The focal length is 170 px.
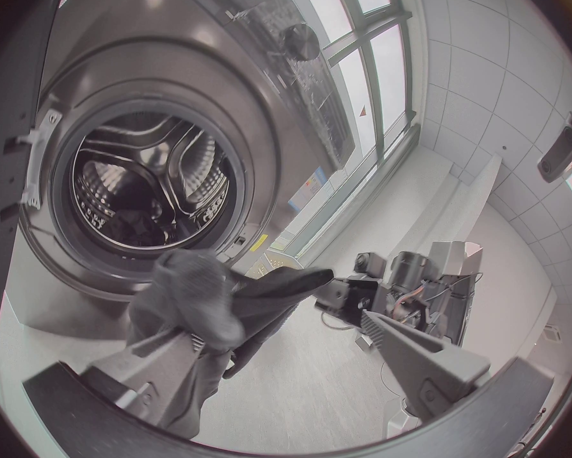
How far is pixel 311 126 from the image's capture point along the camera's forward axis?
0.886ft

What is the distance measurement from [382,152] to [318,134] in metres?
2.26

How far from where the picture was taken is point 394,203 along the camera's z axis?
2.06 metres

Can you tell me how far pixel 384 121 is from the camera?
163.3 cm

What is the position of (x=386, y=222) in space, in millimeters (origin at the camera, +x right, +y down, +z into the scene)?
(1370, -92, 2061)

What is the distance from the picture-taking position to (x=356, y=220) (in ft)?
7.30

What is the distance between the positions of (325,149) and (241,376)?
783mm

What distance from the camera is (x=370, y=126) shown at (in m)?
1.55

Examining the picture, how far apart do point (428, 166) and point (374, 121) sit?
1267mm

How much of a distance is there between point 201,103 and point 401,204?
2.53 m

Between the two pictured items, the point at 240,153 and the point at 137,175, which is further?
the point at 137,175

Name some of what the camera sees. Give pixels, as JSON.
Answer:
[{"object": "cloth", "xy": [195, 299]}]

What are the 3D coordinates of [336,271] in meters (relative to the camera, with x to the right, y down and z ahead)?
(0.697, 0.589, 2.200)

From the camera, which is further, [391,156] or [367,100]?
[391,156]

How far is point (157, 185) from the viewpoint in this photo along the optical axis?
41.7 cm

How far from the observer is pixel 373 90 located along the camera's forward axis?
1.18 m

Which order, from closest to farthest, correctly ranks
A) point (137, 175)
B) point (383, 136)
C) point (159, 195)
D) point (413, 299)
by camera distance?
point (413, 299) → point (137, 175) → point (159, 195) → point (383, 136)

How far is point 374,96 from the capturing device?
48.87 inches
